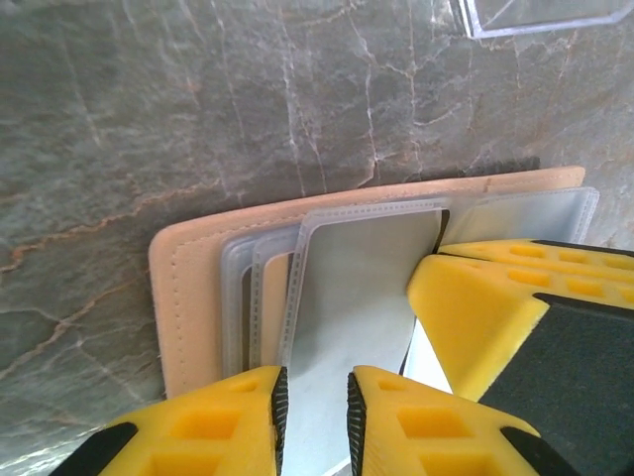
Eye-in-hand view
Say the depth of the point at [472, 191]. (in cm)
Maybe 12.2 centimetres.
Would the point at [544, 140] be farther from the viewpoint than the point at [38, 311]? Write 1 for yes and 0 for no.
1
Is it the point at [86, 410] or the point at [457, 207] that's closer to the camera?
The point at [86, 410] is closer to the camera.
